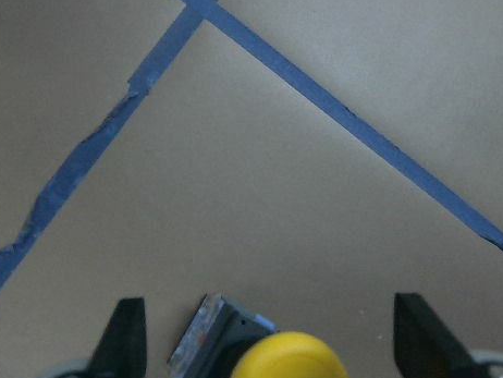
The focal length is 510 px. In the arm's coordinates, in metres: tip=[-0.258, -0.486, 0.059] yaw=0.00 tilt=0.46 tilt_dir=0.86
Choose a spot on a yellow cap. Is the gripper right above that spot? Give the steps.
Yellow cap: pixel (286, 362)
Going straight down, the gripper lands at: (225, 302)
Offset right in the picture: about 0.002 m
Offset up in the picture: about -0.012 m
Picture right, in the arm's axes = (cos(yaw), sin(yaw)) = (cos(0.00), sin(0.00)) = (1.000, 0.000)
Picture up, in the arm's axes = (-sin(yaw), cos(yaw)) = (0.000, 1.000)
Move = offset right * picture right + offset up * picture up = 0.002 * (1.000, 0.000) + (-0.012) * (0.000, 1.000) = (0.002, -0.012) m
Goal = tip + move = (-0.258, -0.486) + (0.002, -0.012) = (-0.256, -0.498) m
Length of the move = sqrt(0.002^2 + (-0.012)^2) = 0.012 m
Lined up (within 0.02 m)? 0.012 < 0.02, so yes
